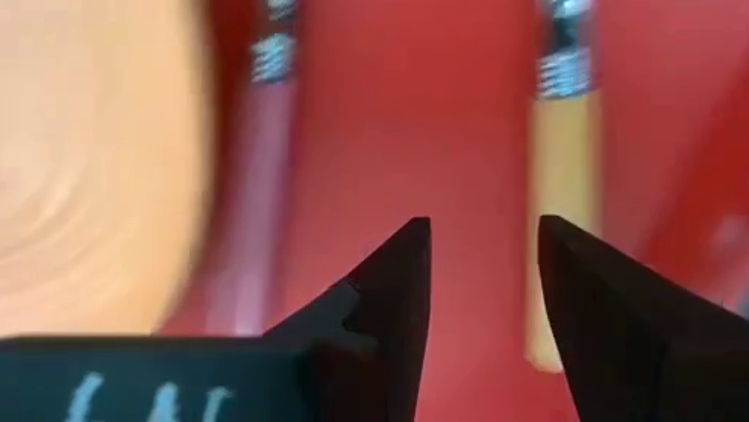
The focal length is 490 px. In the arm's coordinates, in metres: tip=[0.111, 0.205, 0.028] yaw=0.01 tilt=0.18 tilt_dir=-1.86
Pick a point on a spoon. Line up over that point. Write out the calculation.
Spoon: at (563, 157)
Where the gripper would land: (481, 171)
Gap right in the picture ≈ 0.019 m
Gap up in the picture ≈ 0.008 m
Picture right, in the arm's axes = (cos(yaw), sin(yaw)) = (cos(0.01), sin(0.01)) = (1.000, 0.010)
Picture up, in the arm's axes = (-sin(yaw), cos(yaw)) = (-0.010, 1.000)
Move = gap right × picture right + gap up × picture up = 0.019 × (1.000, 0.010) + 0.008 × (-0.010, 1.000) = (0.019, 0.008) m
New position = tip + move = (0.111, 0.205) + (0.019, 0.008) = (0.130, 0.213) m
Length of the move = √(0.019² + 0.008²) = 0.021 m
Lined up before the move (within 0.02 m)? 0.021 ≥ 0.02, so no
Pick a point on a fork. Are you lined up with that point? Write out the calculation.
Fork: at (256, 164)
Where the gripper would land: (481, 171)
Gap right in the picture ≈ -0.059 m
Gap up in the picture ≈ 0.003 m
Picture right, in the arm's axes = (cos(yaw), sin(yaw)) = (cos(0.01), sin(0.01)) = (1.000, 0.010)
Picture up, in the arm's axes = (-sin(yaw), cos(yaw)) = (-0.010, 1.000)
Move = gap right × picture right + gap up × picture up = -0.059 × (1.000, 0.010) + 0.003 × (-0.010, 1.000) = (-0.059, 0.002) m
New position = tip + move = (0.111, 0.205) + (-0.059, 0.002) = (0.052, 0.207) m
Length of the move = √((-0.059)² + 0.002²) = 0.059 m
Lined up (within 0.02 m)? 0.059 ≥ 0.02, so no
